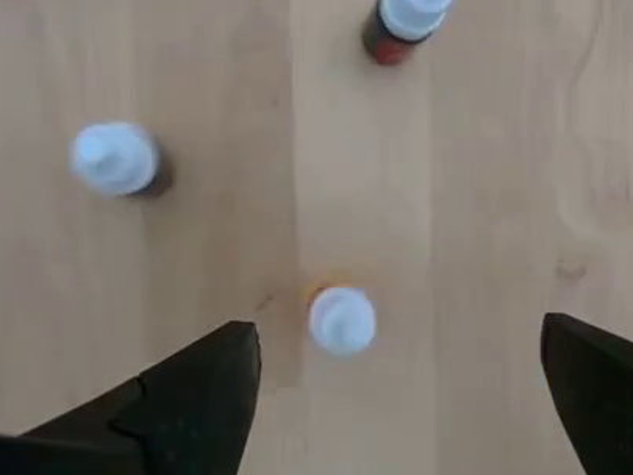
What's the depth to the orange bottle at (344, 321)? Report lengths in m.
0.129m.
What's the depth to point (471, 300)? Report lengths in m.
0.180m.
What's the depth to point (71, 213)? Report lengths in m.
0.163m.
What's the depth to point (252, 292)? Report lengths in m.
0.170m.
